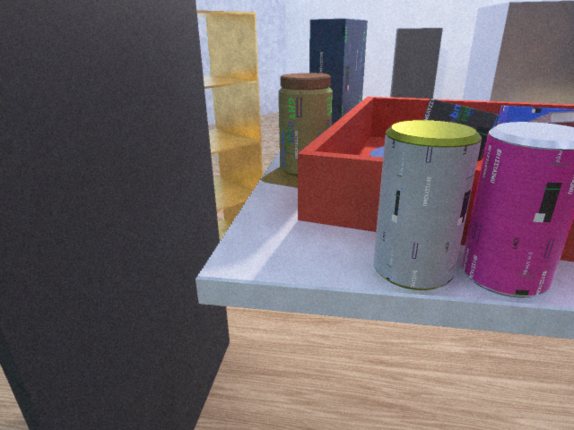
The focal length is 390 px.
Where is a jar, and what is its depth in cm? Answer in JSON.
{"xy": [302, 115], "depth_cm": 51.0}
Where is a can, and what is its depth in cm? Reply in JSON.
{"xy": [521, 209], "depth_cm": 26.8}
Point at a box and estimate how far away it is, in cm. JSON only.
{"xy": [339, 59], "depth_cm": 64.5}
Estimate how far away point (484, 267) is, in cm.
29.9
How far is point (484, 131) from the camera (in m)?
0.535
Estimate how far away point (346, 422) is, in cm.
93.9
